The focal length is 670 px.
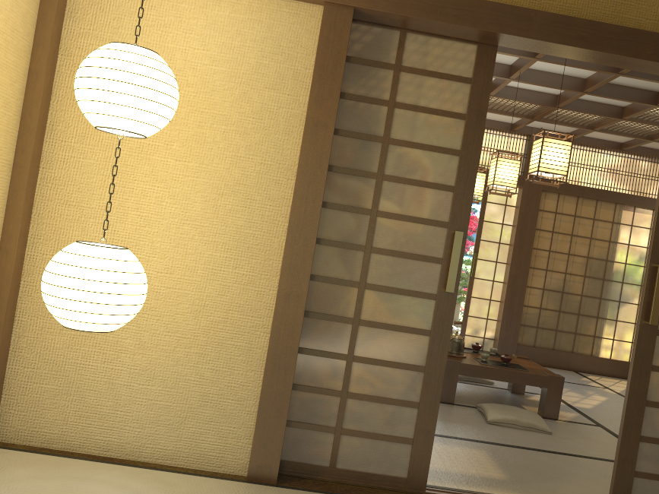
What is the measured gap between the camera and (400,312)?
3310 mm

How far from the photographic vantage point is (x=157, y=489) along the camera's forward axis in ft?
9.31

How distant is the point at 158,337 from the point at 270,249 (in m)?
0.66

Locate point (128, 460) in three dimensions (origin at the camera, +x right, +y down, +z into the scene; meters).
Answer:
(-0.92, 0.98, 3.14)

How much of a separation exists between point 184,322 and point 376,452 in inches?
44.6

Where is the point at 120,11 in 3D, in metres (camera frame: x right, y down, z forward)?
(-0.96, -1.08, 3.13)

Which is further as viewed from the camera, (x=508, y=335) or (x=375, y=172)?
(x=508, y=335)

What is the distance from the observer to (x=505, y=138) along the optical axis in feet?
28.1

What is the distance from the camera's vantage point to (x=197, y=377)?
3.16m

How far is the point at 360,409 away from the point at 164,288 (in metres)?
1.11

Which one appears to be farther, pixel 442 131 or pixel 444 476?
pixel 444 476

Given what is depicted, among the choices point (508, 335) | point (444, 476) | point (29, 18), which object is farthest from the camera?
point (508, 335)

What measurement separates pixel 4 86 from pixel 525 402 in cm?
486

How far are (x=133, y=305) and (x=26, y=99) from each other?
124cm

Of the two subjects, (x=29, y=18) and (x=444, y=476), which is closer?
(x=29, y=18)

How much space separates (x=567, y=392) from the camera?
6833 millimetres

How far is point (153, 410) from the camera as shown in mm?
3154

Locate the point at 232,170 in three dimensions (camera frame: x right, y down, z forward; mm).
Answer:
(-448, -355, 3149)

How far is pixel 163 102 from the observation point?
7.81ft

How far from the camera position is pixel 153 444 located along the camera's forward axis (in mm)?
3155

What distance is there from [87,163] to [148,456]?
4.52ft

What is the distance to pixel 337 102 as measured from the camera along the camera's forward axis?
10.2 feet

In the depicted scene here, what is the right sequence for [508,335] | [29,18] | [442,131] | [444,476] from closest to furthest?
[29,18], [442,131], [444,476], [508,335]
